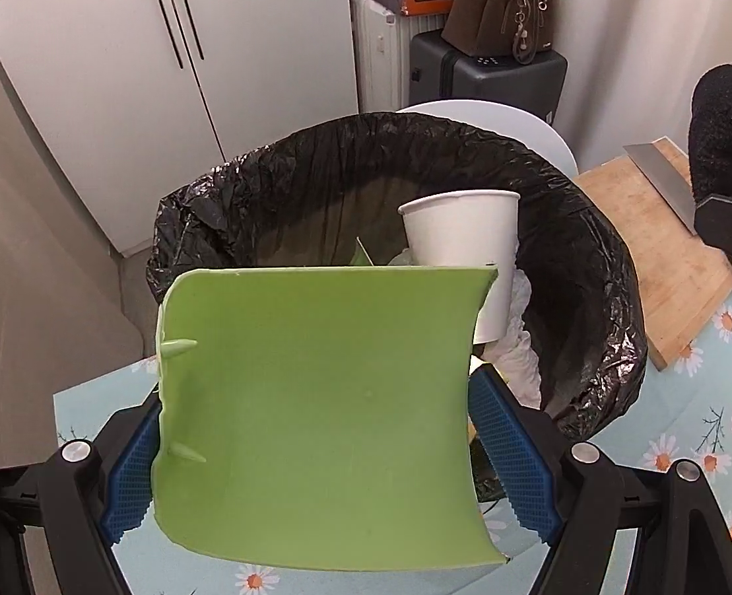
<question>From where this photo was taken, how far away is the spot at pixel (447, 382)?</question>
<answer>Estimated at 11.1cm.</answer>
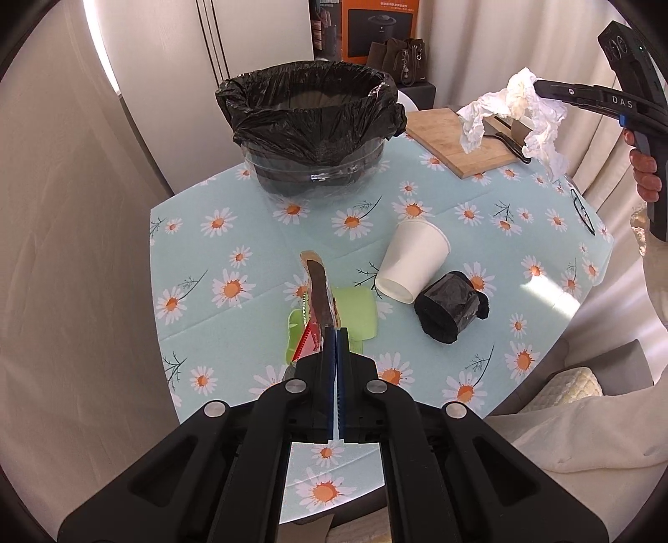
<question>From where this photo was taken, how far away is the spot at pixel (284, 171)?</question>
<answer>Estimated at 32.2cm.</answer>
